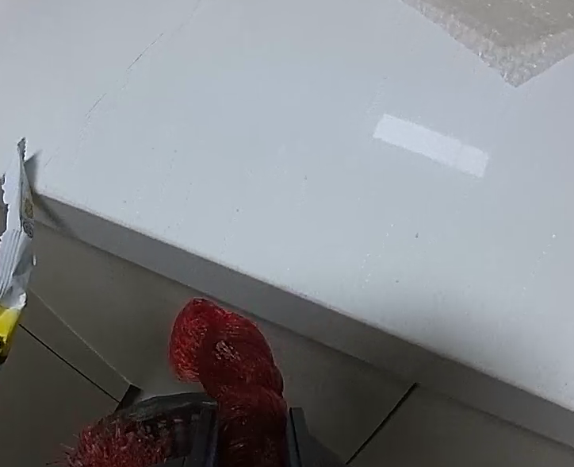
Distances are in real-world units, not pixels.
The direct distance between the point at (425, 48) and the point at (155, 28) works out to 0.161 m.
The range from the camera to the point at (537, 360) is 0.162 m.
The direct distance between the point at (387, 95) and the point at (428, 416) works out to 0.190 m.
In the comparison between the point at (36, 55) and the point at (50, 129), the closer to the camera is the point at (50, 129).
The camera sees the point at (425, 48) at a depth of 0.261 m.
